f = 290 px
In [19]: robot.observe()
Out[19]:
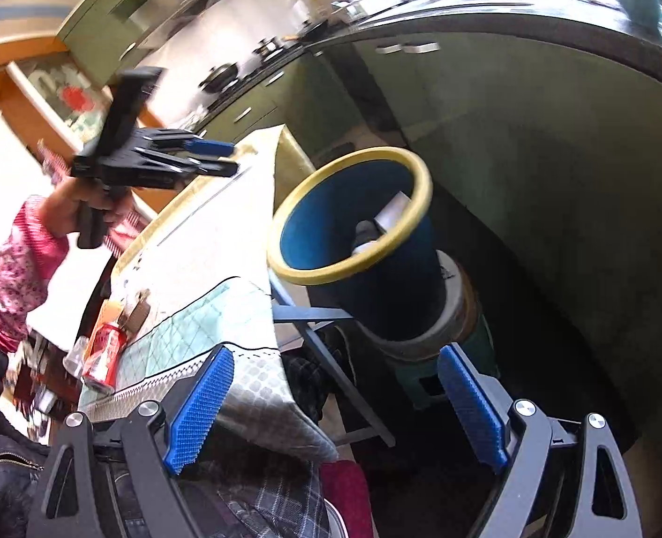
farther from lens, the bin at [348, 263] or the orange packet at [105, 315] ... The orange packet.
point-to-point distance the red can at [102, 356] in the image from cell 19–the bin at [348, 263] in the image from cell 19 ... 39.2 cm.
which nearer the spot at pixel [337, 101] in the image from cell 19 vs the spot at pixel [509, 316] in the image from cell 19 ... The spot at pixel [509, 316] in the image from cell 19.
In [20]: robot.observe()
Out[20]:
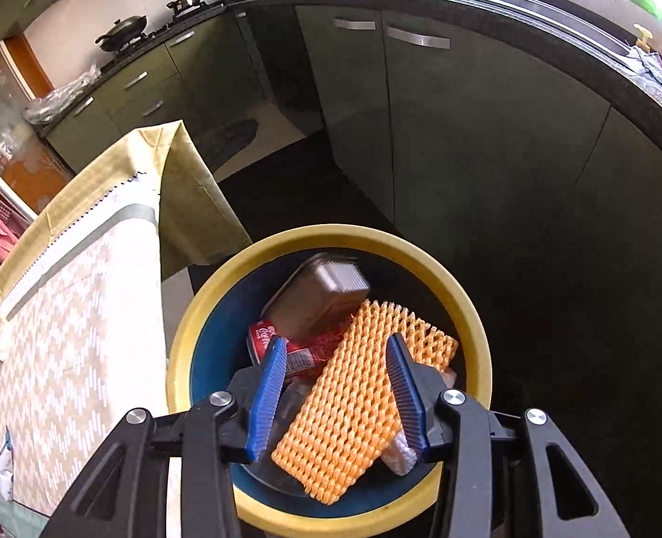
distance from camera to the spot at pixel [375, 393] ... 16.5 cm.
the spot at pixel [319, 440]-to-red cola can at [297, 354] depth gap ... 7.9 cm.
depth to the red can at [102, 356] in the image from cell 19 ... 32.3 cm.
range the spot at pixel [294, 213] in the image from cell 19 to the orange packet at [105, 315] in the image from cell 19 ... 39.5 cm.
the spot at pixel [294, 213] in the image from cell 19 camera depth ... 44.0 cm.
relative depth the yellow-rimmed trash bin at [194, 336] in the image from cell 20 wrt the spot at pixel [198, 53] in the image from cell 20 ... -90.3 cm.
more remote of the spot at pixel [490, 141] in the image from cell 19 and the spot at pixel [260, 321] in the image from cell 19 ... The spot at pixel [490, 141] in the image from cell 19.
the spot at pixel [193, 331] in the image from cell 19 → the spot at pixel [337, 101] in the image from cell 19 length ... 191.5 cm.
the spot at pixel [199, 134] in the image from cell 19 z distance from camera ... 167.4 cm.
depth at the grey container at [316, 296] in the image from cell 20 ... 19.9 cm.
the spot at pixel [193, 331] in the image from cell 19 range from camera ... 29.1 cm.
